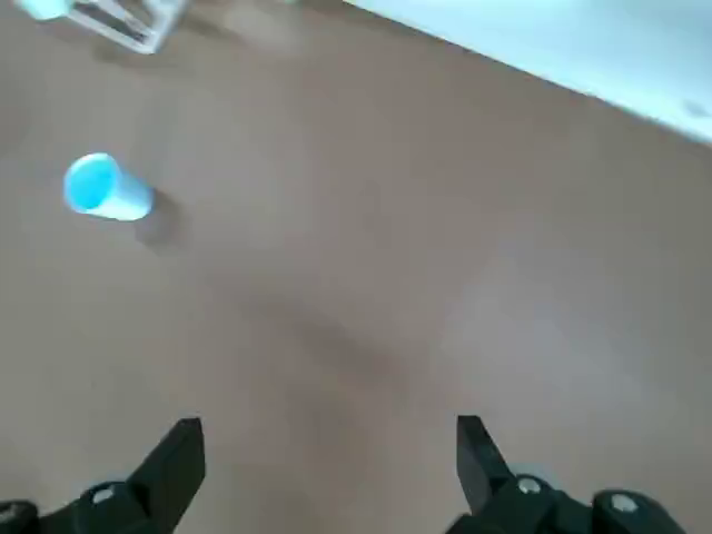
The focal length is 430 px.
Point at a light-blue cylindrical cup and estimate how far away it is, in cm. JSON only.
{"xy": [100, 189], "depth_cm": 57.3}
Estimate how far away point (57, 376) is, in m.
0.60
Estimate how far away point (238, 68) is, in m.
0.62
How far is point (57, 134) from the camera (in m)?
0.67
